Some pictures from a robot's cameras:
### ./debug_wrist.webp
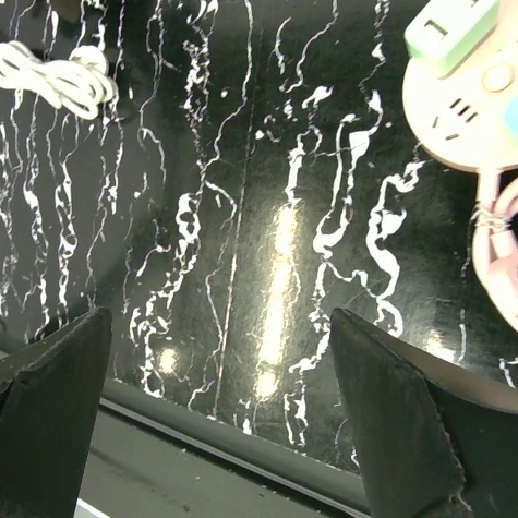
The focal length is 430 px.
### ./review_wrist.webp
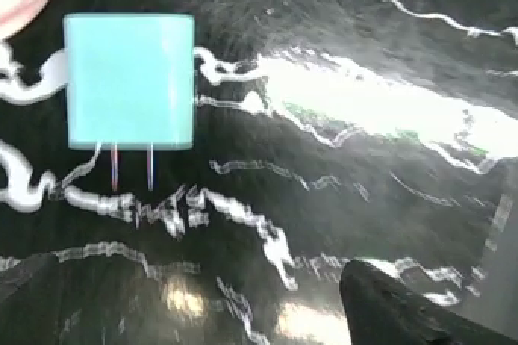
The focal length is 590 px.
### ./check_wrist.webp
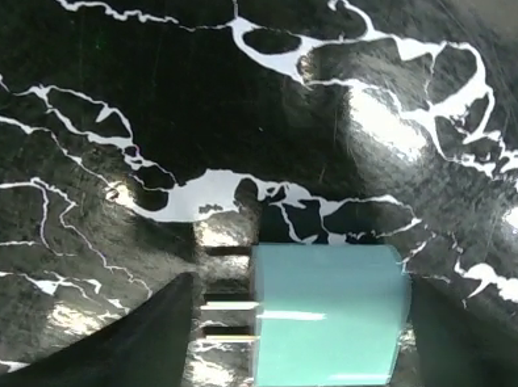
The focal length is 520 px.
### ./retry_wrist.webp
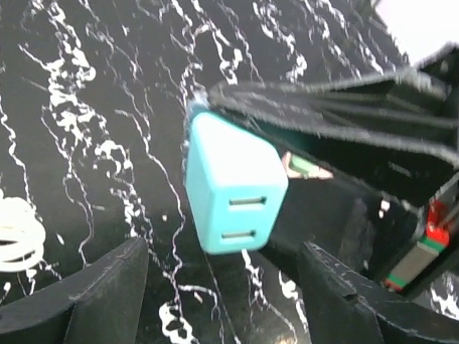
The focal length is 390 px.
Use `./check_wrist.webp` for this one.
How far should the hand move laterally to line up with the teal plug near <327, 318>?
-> 0.8 cm right
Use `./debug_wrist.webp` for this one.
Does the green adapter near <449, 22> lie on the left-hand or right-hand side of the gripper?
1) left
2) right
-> 2)
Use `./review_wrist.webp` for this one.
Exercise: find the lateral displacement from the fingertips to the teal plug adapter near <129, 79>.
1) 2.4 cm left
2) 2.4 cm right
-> 1)
